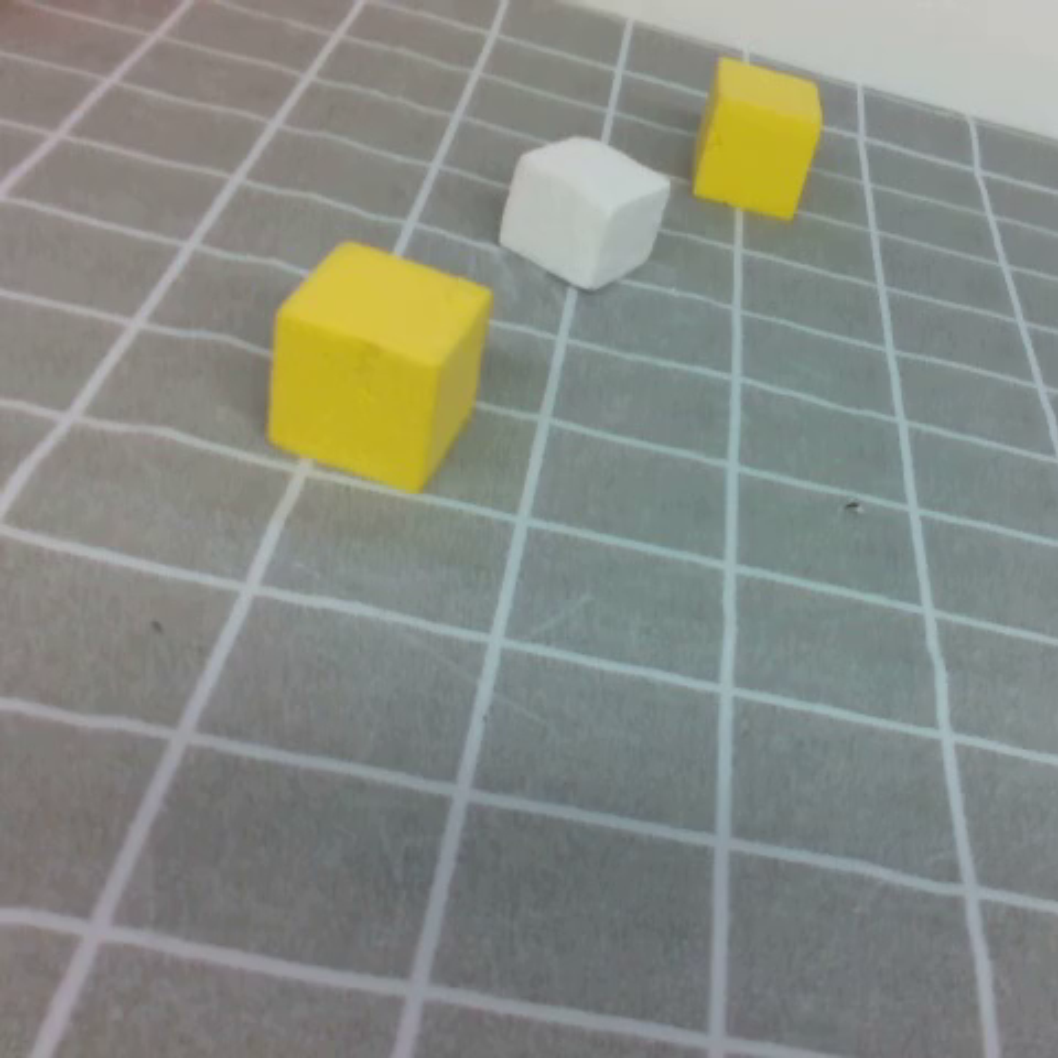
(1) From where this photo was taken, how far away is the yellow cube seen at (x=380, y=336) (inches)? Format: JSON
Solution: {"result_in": 10.8}
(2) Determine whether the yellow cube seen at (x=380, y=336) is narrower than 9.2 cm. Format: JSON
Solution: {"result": true}
